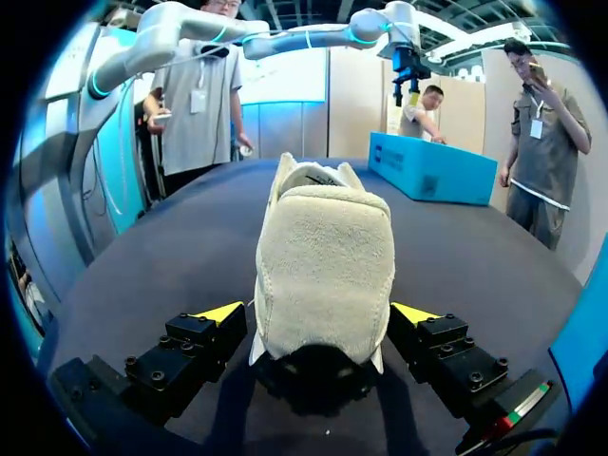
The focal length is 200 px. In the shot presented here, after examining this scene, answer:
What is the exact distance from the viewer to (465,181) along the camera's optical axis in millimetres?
398

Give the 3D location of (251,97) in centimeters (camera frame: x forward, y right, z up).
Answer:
(144.3, -60.4, 124.1)

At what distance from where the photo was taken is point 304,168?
0.126m

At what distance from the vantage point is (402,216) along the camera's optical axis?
0.340 m

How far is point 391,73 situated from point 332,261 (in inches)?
100.51

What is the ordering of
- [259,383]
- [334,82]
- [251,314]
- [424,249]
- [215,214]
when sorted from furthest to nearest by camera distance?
[334,82], [215,214], [424,249], [251,314], [259,383]

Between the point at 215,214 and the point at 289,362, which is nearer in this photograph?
the point at 289,362

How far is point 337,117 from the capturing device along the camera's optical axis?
1751 mm

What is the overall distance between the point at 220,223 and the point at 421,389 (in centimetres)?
33.8

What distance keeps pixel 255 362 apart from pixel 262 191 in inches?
15.69

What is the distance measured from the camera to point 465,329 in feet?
0.200

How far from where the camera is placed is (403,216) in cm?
34.3

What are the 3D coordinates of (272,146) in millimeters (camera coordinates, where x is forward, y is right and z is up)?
(1900, -470, 900)

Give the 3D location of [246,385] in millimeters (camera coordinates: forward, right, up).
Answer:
(101, -48, -103)

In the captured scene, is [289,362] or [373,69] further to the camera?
[373,69]

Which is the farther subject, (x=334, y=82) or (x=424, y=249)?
(x=334, y=82)

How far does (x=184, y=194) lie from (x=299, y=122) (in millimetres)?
1625

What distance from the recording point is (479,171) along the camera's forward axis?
384 millimetres

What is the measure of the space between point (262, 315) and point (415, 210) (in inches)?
14.77

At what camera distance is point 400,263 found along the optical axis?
223 mm

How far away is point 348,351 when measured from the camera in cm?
6.0

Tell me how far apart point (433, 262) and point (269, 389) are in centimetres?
22.8

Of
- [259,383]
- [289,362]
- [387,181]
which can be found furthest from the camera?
[387,181]
